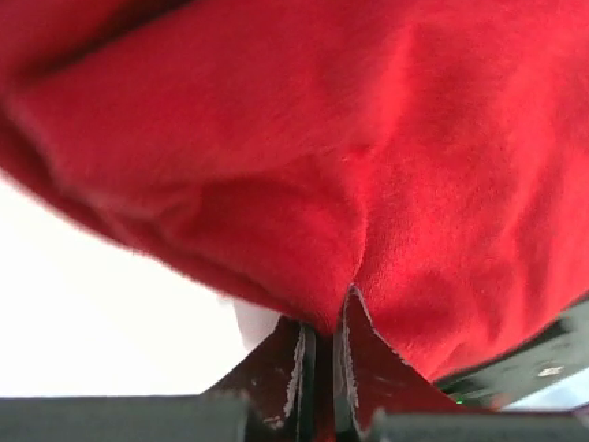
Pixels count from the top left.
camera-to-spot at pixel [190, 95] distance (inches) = 4.3
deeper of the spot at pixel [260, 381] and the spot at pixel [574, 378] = spot at pixel [574, 378]
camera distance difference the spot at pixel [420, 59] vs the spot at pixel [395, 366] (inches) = 1.7
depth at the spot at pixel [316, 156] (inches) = 5.0
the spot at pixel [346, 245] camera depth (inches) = 5.1
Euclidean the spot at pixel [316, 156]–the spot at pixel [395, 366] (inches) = 2.2
